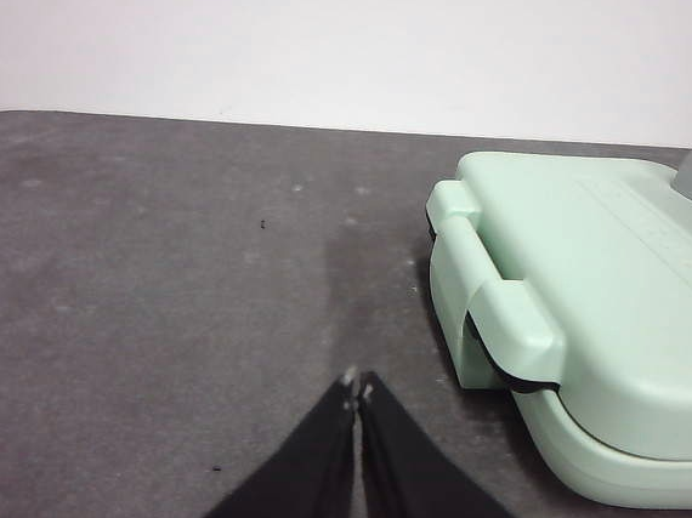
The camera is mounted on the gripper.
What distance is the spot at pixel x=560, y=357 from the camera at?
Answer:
around 0.224 m
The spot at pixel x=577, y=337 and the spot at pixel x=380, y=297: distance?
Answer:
around 0.174 m
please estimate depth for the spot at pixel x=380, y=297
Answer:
around 0.380 m
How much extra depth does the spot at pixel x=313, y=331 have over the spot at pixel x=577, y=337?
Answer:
around 0.122 m
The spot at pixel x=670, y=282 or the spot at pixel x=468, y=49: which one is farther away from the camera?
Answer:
the spot at pixel x=468, y=49
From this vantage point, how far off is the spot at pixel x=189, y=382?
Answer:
around 0.296 m
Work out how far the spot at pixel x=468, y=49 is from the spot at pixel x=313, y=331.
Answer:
around 0.482 m
